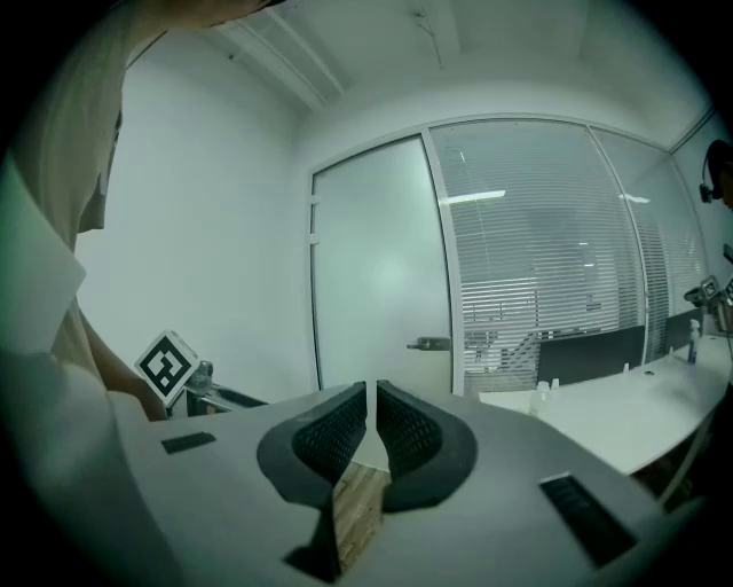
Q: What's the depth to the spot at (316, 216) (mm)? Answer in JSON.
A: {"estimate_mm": 1230}
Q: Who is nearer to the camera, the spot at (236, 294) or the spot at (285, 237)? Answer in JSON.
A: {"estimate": "spot at (236, 294)"}
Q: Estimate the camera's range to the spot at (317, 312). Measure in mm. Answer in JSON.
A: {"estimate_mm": 1172}
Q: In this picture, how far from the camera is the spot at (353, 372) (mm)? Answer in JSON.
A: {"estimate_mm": 1037}
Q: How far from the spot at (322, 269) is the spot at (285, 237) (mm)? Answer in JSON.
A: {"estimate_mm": 483}
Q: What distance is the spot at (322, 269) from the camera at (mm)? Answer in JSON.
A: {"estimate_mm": 1171}
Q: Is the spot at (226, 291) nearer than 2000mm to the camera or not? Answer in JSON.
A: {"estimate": true}
